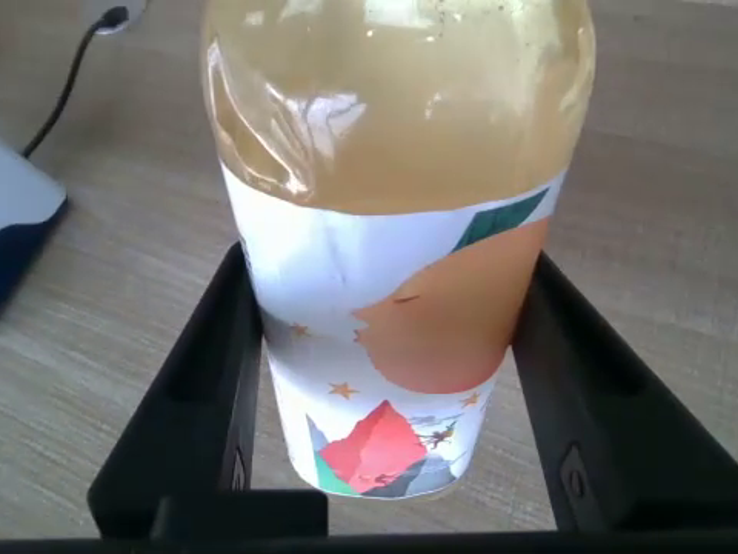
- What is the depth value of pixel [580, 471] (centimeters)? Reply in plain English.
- Close to 8.8 cm.
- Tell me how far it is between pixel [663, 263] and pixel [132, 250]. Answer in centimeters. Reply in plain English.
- Looks like 27.8 cm.
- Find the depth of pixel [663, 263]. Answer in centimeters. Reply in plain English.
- About 24.6 cm.
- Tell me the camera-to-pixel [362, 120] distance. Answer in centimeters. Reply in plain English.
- Depth: 7.6 cm.
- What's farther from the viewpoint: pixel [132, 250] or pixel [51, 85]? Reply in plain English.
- Looks like pixel [51, 85].
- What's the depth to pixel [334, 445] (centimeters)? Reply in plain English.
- 13.0 cm, roughly.
